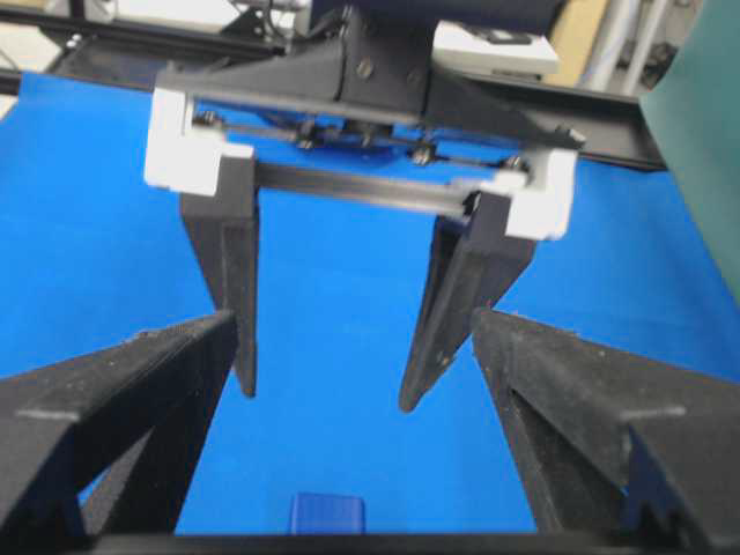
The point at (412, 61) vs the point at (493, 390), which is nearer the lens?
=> the point at (493, 390)
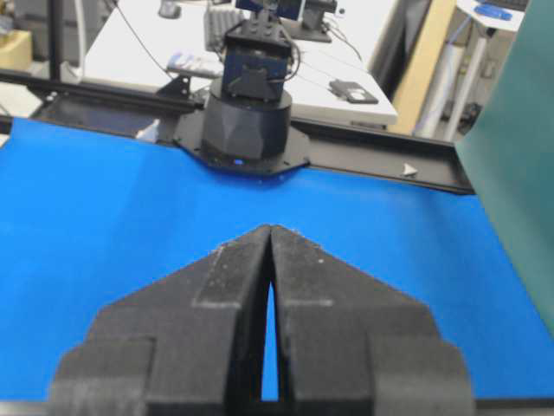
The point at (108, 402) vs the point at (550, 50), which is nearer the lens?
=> the point at (108, 402)
